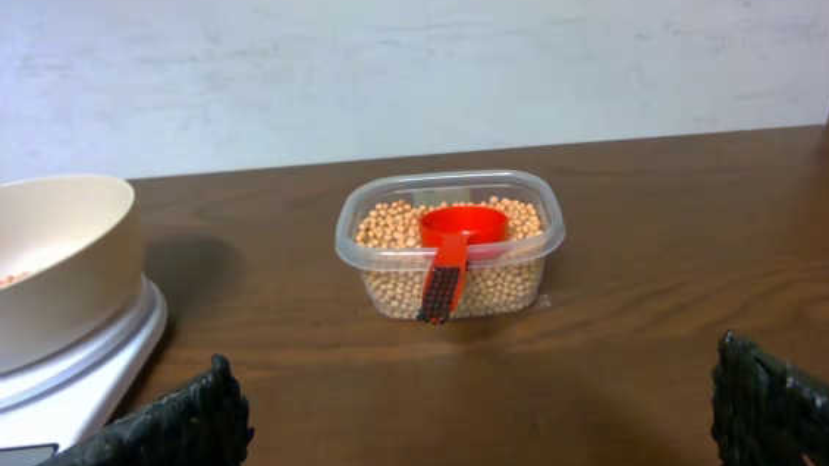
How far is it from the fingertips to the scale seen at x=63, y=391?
Around 31.1 cm, I'd say.
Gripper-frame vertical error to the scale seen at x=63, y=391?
The gripper should go 13.6 cm down.
